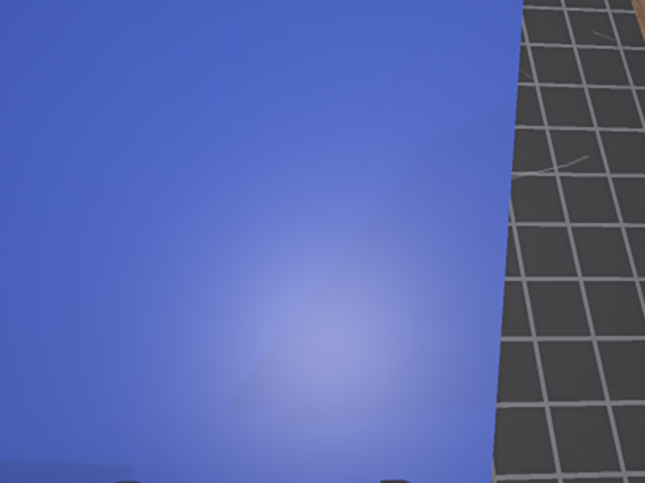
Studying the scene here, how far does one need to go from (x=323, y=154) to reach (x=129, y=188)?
7.0cm

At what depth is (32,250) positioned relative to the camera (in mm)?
174

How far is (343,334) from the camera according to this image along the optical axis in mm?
176

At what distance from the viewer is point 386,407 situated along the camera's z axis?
0.169 meters

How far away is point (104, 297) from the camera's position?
0.563 feet

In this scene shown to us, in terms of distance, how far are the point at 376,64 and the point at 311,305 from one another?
102 millimetres

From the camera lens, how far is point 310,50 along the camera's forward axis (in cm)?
21.4

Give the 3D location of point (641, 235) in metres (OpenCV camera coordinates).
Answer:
(0.116, -0.002, 0.202)

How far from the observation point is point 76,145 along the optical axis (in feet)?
0.620

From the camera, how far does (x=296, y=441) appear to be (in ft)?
0.535

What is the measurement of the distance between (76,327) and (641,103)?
9.08 inches

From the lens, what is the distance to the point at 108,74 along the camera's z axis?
201 millimetres

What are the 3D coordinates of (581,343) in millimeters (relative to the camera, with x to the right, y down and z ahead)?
(86, 34, 185)

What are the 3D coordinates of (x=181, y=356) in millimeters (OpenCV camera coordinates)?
(-44, 36, 168)

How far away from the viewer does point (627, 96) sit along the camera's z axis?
0.736 ft
